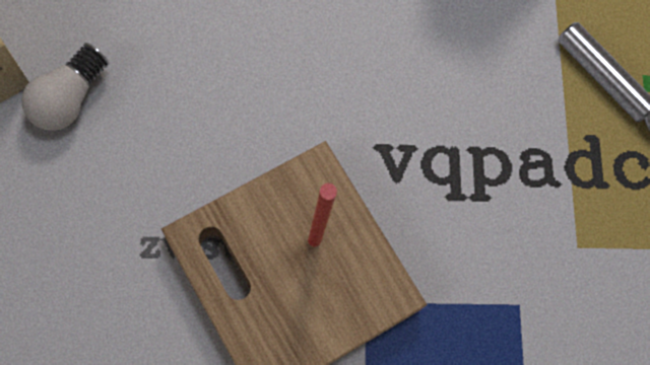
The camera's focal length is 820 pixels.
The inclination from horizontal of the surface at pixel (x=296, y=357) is 0°.
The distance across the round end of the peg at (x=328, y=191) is 0.5 cm.
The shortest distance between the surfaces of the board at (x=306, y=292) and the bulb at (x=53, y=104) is 5.3 cm.
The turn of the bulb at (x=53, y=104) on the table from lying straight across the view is 53°.
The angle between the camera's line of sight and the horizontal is 73°.
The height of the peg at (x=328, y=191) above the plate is 6.2 cm.
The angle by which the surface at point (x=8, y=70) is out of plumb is 0°.
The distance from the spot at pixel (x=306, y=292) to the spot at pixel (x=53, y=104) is 11.1 cm.
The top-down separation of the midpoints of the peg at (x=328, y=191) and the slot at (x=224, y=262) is 3.2 cm.
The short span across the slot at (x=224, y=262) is 0.9 cm.
